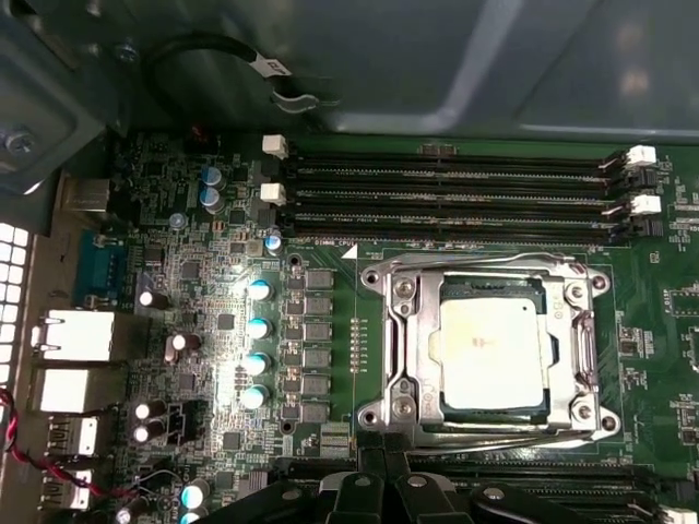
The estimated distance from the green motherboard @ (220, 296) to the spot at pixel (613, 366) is 163 millimetres.
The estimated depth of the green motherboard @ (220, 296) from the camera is 177 millimetres.
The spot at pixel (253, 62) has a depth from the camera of 145 millimetres.
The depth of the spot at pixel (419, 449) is 164 millimetres.
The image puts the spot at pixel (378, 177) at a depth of 184 millimetres.
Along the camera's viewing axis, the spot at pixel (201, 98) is 166 millimetres out.
